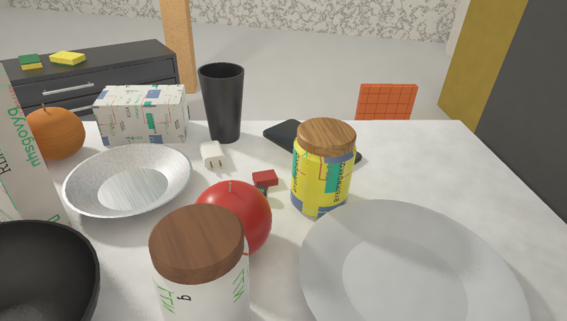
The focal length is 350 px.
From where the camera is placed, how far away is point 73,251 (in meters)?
0.330

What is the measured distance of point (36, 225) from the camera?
0.332 metres

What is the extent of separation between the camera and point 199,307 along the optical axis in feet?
0.767

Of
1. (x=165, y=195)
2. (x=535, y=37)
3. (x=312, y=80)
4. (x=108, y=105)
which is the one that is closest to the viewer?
(x=165, y=195)

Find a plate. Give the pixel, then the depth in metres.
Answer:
(127, 180), 0.466 metres

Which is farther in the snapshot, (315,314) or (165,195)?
(165,195)

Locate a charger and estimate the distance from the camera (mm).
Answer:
[212, 154], 496 mm

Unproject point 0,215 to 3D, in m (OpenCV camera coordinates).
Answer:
(-0.314, 0.061, 0.388)

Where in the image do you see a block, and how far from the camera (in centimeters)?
(265, 178), 46.8 centimeters

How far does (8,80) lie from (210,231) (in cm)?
21.7

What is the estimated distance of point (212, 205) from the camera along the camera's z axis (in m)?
0.265

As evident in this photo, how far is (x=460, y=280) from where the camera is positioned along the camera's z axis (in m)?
0.357

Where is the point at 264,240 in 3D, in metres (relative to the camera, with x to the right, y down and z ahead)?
(-0.019, 0.080, 0.351)

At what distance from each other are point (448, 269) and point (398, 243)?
56 mm

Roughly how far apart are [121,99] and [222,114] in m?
0.151

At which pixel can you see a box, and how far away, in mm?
(142, 114), 516 mm

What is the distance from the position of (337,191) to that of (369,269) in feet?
0.299

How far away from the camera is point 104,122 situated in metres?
0.515

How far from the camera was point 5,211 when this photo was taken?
14.38 inches

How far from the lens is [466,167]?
530 millimetres

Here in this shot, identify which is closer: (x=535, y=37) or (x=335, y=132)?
(x=335, y=132)
